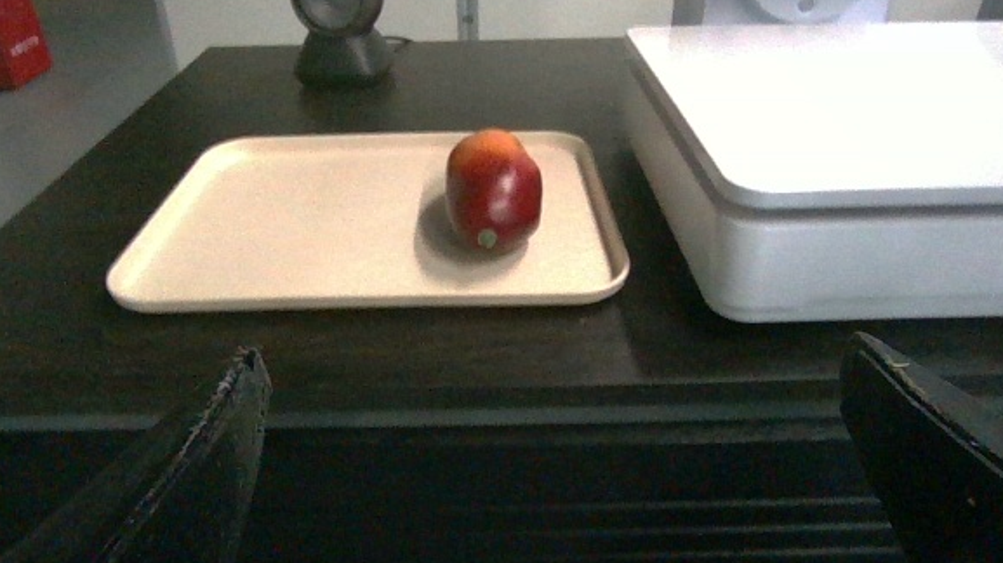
The real-world width of the dark red mango @ 492,188 is close to 5.7 cm.
